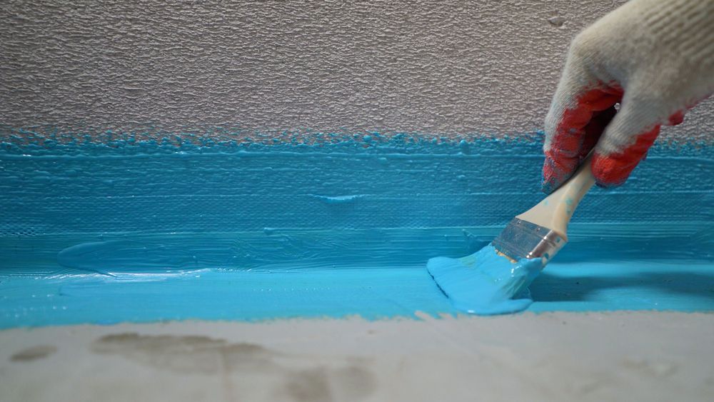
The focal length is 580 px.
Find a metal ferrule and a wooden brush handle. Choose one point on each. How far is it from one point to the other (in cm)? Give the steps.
Metal ferrule: at (528, 241), depth ~ 40.0 cm
Wooden brush handle: at (562, 201), depth ~ 40.0 cm
Difference in the image plane ~ 3.6 cm
Depth difference = 40.0 - 40.0 = 0.0 cm
Total distance = sqrt(difference in the image plane**2 + depth difference**2) = sqrt(3.6**2 + 0.0**2) = 3.6 cm
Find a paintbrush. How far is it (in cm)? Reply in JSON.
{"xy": [512, 254], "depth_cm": 40.4}
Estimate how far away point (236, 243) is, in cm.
44.8
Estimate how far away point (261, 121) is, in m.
0.432
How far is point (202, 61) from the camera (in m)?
0.419
